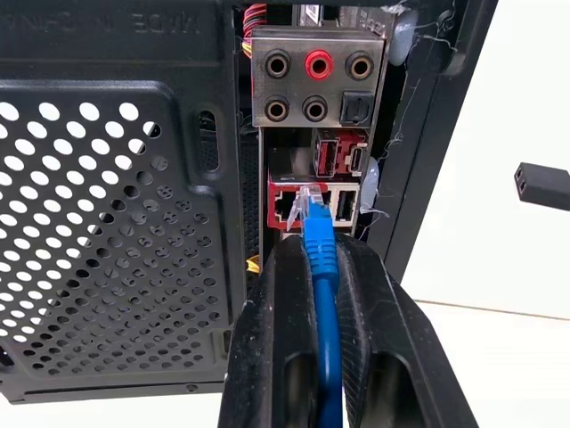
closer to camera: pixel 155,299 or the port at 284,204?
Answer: port at 284,204
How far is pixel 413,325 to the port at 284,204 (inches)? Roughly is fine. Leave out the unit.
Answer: 3
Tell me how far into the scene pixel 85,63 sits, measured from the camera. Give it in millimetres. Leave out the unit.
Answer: 96
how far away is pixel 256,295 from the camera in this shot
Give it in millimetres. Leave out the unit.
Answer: 71
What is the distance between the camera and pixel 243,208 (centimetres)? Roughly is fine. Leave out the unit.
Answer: 13
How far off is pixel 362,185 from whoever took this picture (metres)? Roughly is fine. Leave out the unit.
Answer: 0.13
